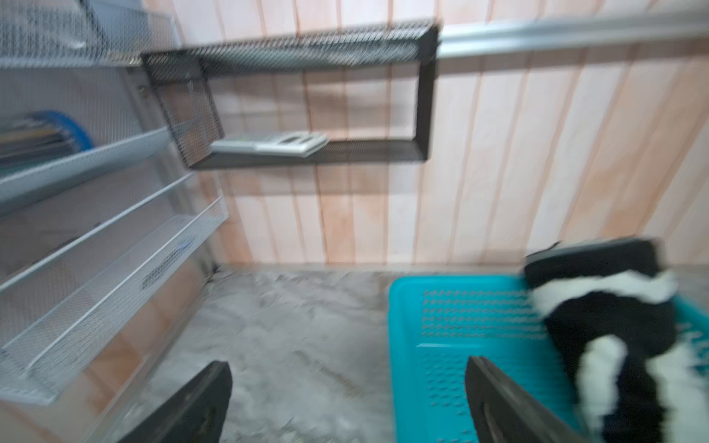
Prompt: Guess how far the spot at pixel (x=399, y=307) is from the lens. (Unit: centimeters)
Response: Maybe 32.6 cm.

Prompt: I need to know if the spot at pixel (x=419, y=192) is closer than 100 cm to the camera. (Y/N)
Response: Y.

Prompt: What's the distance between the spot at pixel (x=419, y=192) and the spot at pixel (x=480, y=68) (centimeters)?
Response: Approximately 20.6 cm.

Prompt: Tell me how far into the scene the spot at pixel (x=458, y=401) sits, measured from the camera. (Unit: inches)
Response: It's 12.3 in away.

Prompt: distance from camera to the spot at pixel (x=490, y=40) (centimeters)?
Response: Around 33.5 cm.

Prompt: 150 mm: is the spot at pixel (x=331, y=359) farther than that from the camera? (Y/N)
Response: Y.

